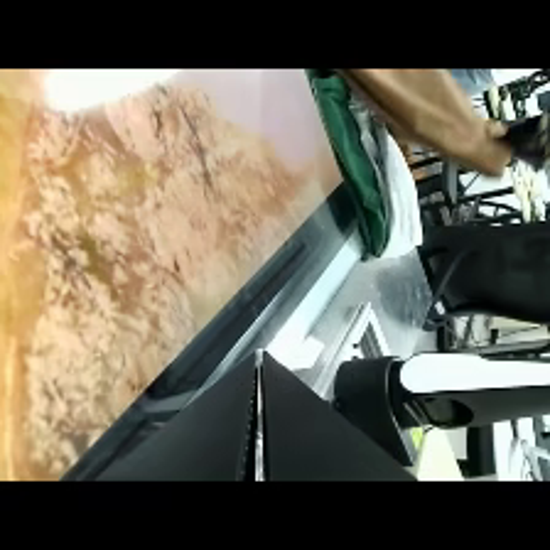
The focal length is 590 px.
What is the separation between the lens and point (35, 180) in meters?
0.463

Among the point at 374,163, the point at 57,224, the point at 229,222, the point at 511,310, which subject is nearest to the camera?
the point at 57,224

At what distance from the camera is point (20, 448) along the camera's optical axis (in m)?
0.417

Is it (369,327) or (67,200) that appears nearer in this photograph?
(67,200)

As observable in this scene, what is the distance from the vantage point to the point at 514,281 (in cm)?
179.4

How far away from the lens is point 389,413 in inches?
27.68

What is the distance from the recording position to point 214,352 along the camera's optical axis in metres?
0.619

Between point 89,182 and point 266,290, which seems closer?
point 89,182

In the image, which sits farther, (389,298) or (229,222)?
(389,298)

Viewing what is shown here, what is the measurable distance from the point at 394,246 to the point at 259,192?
1.089 feet

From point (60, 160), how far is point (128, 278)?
0.117 m

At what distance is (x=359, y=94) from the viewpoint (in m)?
0.923

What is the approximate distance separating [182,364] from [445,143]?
56.1 centimetres

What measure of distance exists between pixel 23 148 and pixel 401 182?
68.4 centimetres

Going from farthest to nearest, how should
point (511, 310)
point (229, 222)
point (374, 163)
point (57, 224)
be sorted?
point (511, 310) > point (374, 163) > point (229, 222) > point (57, 224)

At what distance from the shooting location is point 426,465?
93.7 centimetres

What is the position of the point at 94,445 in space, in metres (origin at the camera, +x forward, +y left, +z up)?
(0.472, 0.129, -0.129)

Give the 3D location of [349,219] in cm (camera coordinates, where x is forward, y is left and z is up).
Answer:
(96.1, -15.2, 10.6)

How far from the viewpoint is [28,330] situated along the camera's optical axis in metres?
0.438

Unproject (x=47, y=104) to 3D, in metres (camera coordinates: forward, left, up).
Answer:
(0.485, 0.172, 0.149)

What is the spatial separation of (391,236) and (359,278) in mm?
91

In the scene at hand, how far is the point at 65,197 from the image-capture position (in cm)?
48.5

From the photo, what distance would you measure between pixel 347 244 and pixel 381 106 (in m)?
0.218
